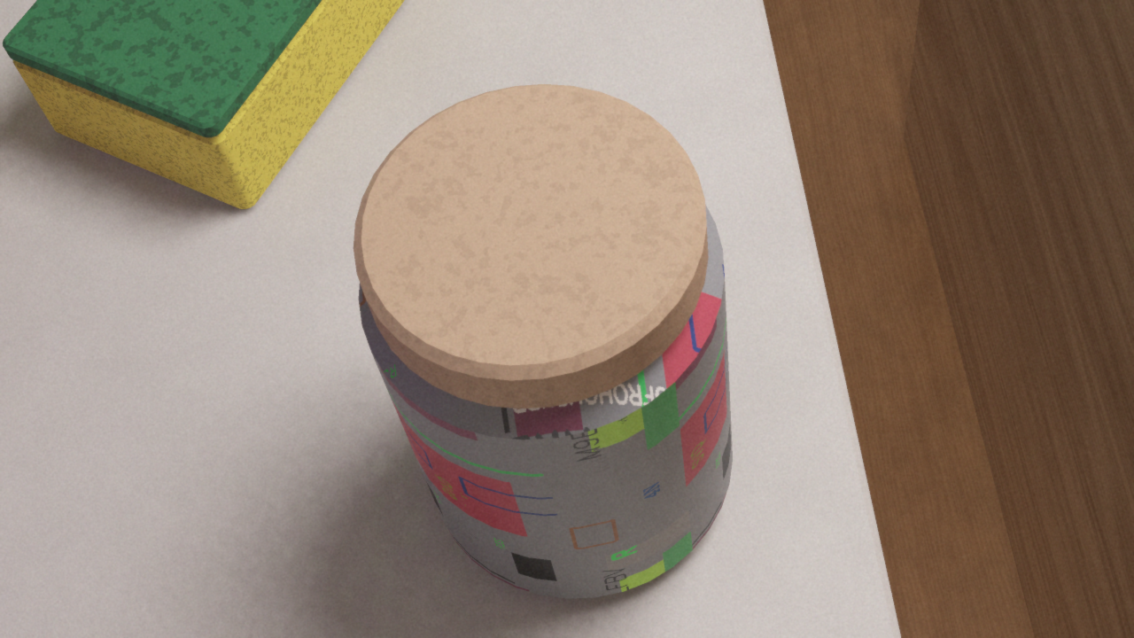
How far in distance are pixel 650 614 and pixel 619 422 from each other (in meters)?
0.088

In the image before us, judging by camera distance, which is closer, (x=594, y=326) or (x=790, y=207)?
(x=594, y=326)

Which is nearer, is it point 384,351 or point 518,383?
point 518,383

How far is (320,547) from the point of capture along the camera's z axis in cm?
39.7

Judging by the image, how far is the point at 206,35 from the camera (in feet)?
1.421

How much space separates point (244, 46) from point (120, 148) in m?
0.054

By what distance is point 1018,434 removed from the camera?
4.221 feet

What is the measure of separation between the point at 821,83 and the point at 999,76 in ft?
1.538

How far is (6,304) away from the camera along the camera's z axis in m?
0.444

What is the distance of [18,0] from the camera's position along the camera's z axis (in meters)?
0.502

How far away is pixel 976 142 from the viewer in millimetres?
1287

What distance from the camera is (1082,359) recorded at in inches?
42.16

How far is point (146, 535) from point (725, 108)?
0.192 m

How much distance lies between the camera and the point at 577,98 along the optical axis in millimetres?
321

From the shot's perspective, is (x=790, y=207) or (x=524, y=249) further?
(x=790, y=207)

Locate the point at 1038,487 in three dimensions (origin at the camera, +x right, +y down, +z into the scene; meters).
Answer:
(0.361, 0.129, 1.243)

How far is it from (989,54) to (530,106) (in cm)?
95.4

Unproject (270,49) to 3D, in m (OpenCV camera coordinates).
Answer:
(-0.078, -0.071, 0.429)

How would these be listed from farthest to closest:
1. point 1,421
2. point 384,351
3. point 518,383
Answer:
point 1,421 > point 384,351 > point 518,383

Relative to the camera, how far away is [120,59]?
1.417 ft

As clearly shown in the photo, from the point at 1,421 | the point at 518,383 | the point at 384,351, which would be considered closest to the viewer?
the point at 518,383

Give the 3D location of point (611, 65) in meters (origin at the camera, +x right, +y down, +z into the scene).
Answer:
(0.013, -0.072, 0.464)

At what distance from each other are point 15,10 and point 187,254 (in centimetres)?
11.5
